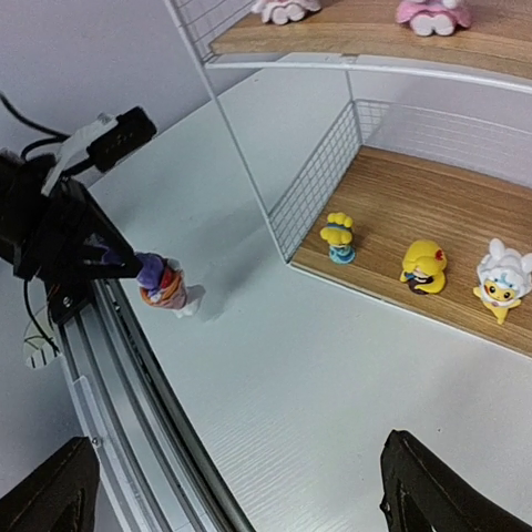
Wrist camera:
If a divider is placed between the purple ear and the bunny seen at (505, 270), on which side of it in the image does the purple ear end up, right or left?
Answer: left
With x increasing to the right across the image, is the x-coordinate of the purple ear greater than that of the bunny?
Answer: no
